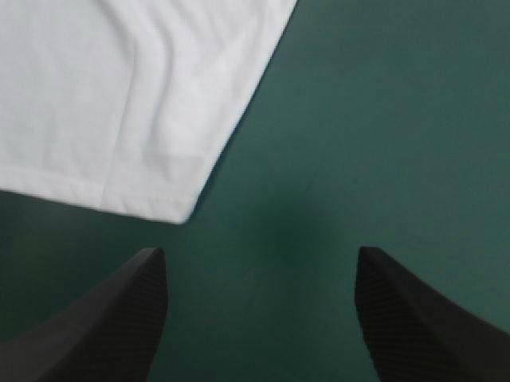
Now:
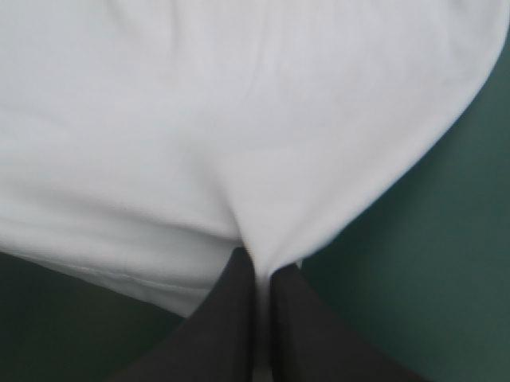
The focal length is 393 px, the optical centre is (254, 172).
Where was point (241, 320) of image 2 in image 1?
on the gripper
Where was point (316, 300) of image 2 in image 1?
on the gripper
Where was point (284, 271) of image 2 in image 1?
on the gripper
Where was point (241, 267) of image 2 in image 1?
on the gripper
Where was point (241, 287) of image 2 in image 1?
on the gripper
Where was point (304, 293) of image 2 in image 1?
on the gripper
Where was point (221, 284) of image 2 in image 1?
on the gripper
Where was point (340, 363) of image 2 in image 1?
on the gripper
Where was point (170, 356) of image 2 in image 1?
on the gripper
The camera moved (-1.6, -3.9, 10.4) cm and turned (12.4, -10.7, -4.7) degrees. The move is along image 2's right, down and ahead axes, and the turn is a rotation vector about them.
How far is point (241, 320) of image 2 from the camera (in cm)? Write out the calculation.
Same point in image 1: it moves with the camera, so can't triangulate
Estimated depth ~ 8.2 cm
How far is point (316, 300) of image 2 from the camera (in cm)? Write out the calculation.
Same point in image 1: it moves with the camera, so can't triangulate
Estimated depth ~ 8.7 cm
